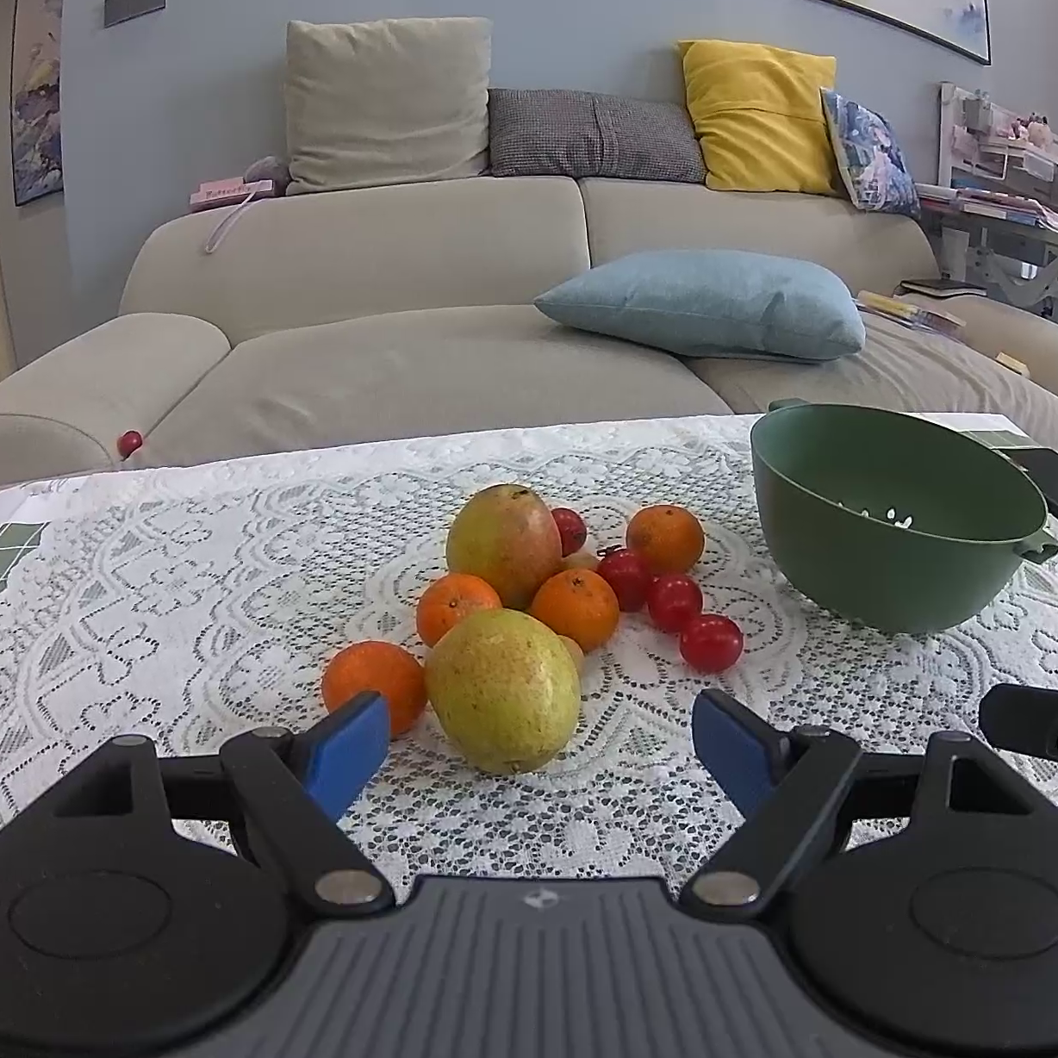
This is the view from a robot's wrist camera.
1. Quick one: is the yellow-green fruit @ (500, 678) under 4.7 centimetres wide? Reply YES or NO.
NO
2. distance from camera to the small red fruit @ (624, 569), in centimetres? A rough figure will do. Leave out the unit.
35
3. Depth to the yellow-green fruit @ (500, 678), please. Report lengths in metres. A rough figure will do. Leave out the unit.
0.24
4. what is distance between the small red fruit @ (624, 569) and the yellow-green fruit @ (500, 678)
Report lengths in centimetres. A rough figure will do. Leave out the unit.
13
